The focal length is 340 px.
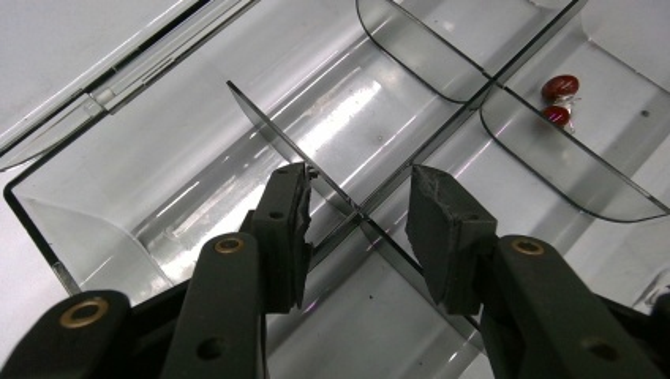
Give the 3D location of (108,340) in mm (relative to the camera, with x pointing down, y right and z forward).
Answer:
(18, -27, 40)

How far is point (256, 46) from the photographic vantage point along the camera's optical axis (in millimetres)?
143

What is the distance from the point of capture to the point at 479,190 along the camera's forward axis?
0.121 meters

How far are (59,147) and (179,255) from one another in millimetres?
50

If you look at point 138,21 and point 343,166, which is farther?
point 138,21

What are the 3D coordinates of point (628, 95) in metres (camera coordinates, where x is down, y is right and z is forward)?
(-0.036, 0.113, 0.130)

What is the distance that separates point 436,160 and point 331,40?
2.61 inches

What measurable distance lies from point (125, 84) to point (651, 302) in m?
0.207

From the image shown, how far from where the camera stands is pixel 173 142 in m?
0.132

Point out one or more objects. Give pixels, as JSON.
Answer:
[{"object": "thin clear divider", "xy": [277, 131]}]

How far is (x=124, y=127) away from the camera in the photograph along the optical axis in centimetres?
13.6

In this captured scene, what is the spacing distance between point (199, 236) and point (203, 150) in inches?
1.29

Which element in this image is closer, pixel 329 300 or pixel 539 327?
pixel 539 327

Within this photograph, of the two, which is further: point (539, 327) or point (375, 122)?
point (375, 122)

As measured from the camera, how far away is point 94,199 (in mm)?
127

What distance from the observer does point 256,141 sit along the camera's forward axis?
0.427 ft

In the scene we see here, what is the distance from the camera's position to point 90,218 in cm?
12.5

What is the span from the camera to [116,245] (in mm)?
121
